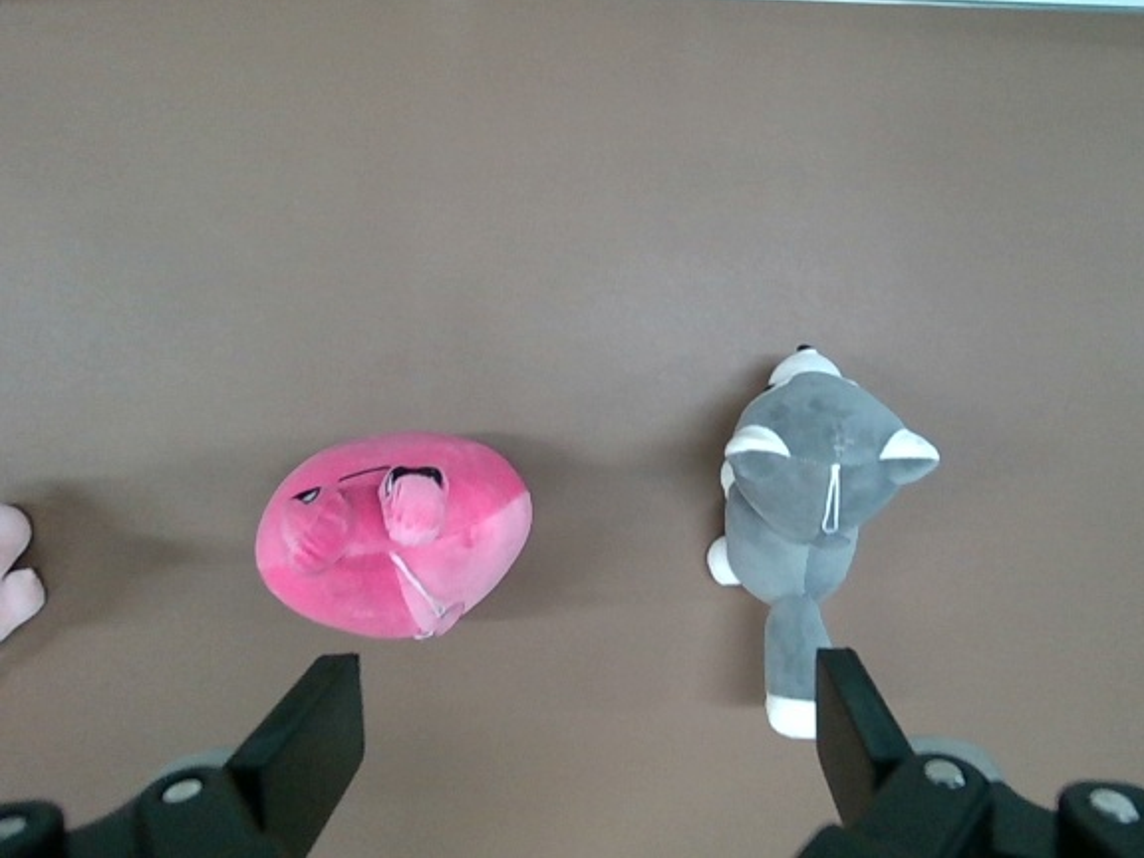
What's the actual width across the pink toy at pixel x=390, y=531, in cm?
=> 17.7 centimeters
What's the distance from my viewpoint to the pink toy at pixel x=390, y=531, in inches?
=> 17.8 inches
